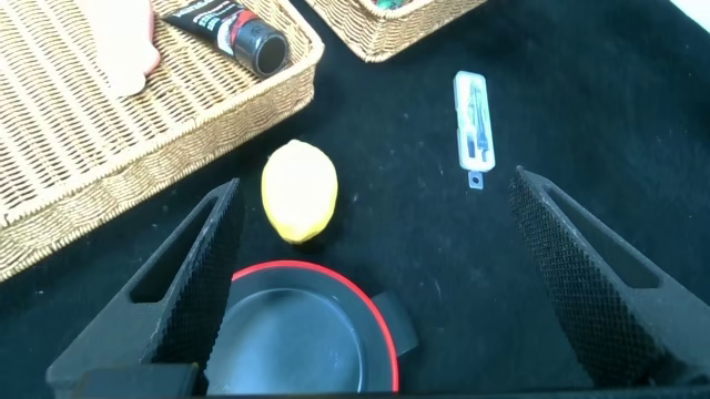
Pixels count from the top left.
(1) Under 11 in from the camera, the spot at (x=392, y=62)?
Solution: no
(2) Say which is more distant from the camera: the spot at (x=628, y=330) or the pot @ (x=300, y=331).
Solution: the pot @ (x=300, y=331)
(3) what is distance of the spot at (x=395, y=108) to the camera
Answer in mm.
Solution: 399 mm
